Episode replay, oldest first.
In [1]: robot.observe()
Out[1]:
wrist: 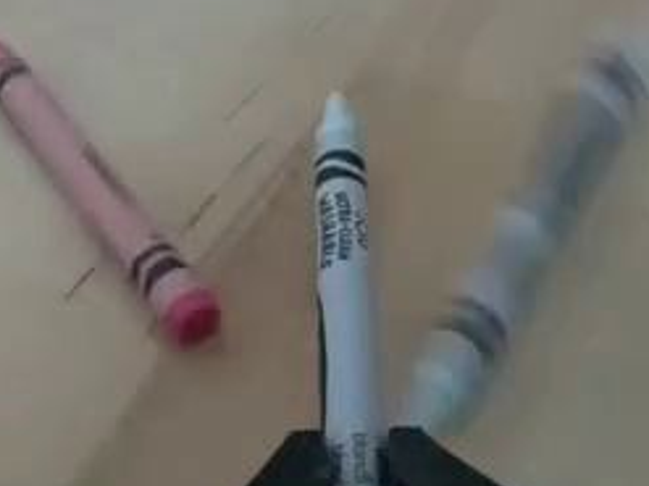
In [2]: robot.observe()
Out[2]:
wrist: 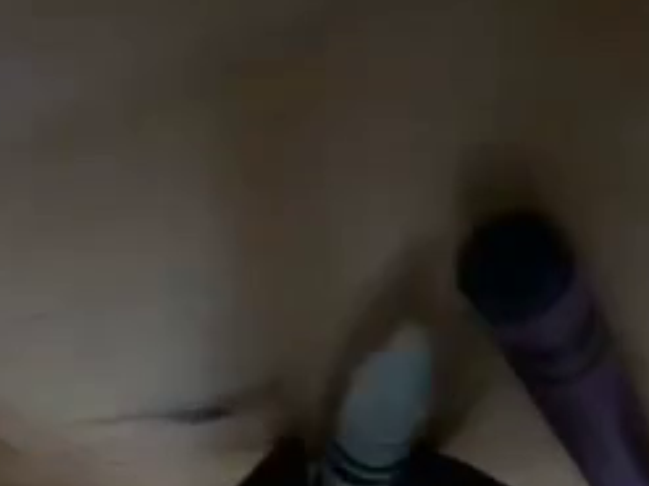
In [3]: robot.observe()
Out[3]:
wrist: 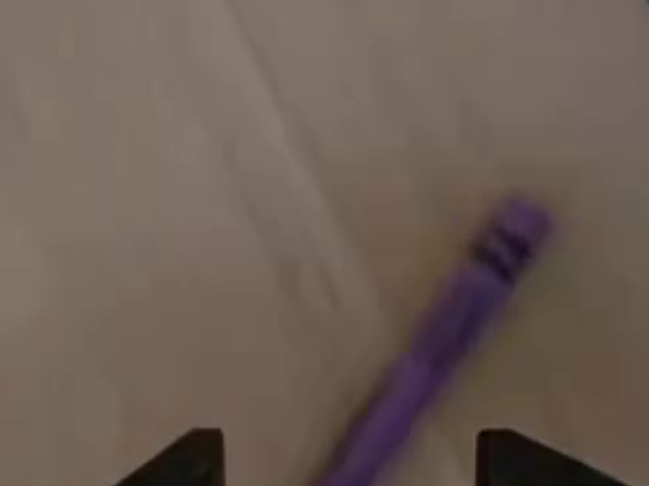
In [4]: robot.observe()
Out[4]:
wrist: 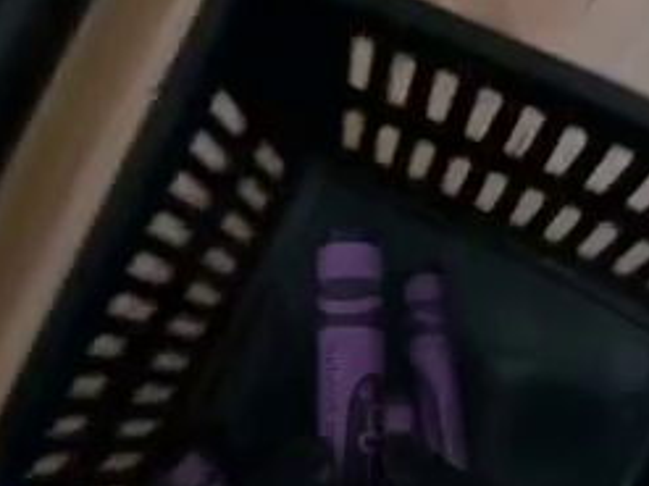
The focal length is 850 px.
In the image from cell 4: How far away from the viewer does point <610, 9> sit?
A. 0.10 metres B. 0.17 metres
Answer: B. 0.17 metres
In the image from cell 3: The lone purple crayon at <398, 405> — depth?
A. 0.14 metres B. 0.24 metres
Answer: A. 0.14 metres
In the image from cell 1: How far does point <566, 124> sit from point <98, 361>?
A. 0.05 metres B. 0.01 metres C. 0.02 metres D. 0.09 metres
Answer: D. 0.09 metres
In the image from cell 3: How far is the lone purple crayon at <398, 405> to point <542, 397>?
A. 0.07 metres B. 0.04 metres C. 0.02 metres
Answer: C. 0.02 metres
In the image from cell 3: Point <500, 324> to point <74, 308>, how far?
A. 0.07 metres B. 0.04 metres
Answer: A. 0.07 metres
